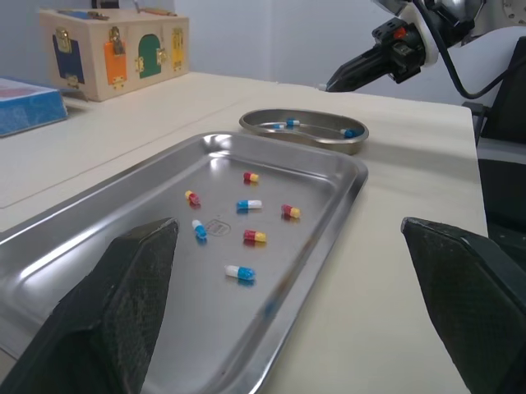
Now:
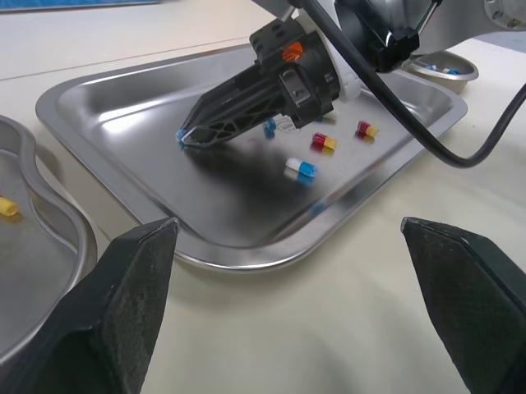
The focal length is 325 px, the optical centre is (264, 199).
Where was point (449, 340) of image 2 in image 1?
on the gripper
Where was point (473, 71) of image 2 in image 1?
[364, 130]
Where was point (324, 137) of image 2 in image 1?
[254, 233]
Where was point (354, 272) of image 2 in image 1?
[314, 375]
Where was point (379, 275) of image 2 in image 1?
[336, 369]
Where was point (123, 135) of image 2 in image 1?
[52, 285]
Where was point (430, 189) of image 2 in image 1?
[359, 258]
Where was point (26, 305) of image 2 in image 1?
out of view
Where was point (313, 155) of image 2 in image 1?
[249, 253]
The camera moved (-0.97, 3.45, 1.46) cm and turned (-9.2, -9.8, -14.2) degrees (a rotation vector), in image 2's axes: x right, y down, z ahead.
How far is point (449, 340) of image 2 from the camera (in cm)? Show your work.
Same point in image 1: it moves with the camera, so can't triangulate
Depth by eye ≈ 7.8 cm
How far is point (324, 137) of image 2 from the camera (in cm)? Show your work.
Same point in image 1: (254, 233)
Lens distortion: small
Corrected for the turn = (254, 233) rotated by (9.2, 9.8, 14.2) degrees = (308, 185)
Parallax in y = 185 - 137 = 48 px
Pixels from centre = 185 - 199 = -14 px
Depth = (focal length · move down - pixels from centre · move ahead) / parallax = (325 · 3.45 - (-14) · 1.46) / 48 = (1121.25 - (-20.44)) / 48 = 1141.69 / 48 = 23.8 cm
